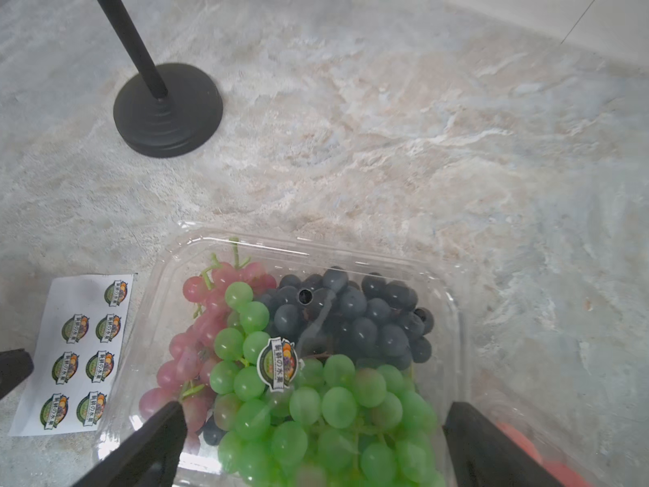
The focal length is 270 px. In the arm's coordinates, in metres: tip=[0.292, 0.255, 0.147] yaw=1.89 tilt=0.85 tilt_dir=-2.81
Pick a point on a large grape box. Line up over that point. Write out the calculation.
Large grape box: at (358, 311)
Going straight down, the gripper lands at: (317, 402)
Offset right in the picture: about 0.026 m
Offset up in the picture: about 0.048 m
Picture right, in the arm's axes = (cos(yaw), sin(yaw)) = (cos(1.89), sin(1.89)) = (-0.314, 0.949)
Picture up, in the arm's axes = (-sin(yaw), cos(yaw)) = (-0.949, -0.314)
Move = offset right * picture right + offset up * picture up = 0.026 * (-0.314, 0.949) + 0.048 * (-0.949, -0.314) = (-0.054, 0.010) m
New position = tip + move = (0.292, 0.255) + (-0.054, 0.010) = (0.238, 0.265) m
Length of the move = sqrt((-0.054)^2 + 0.010^2) = 0.055 m
Already lined up (within 0.02 m)? 0.055 >= 0.02, so no
